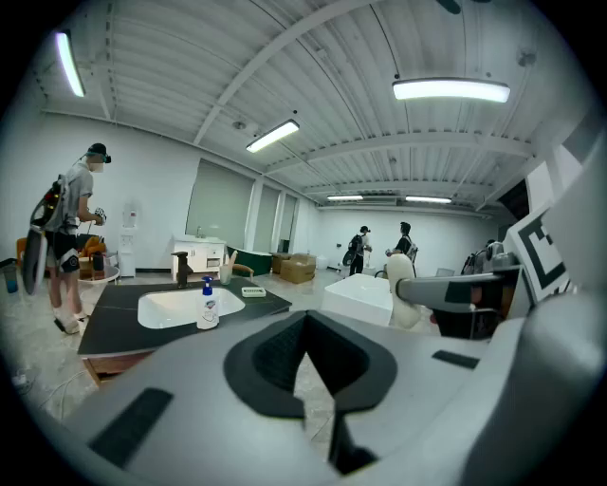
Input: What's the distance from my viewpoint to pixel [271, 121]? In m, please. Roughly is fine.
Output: About 1.79 metres from the camera.
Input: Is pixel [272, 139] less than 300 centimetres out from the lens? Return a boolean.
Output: true
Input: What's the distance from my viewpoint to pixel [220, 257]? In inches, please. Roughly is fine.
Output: I'd estimate 104 inches.
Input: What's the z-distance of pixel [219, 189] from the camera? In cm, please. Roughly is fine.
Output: Pixel [219, 189] sits about 292 centimetres away.
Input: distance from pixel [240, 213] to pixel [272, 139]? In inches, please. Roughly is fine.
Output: About 84 inches.
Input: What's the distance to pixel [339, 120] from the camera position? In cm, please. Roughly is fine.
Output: Approximately 162 centimetres.
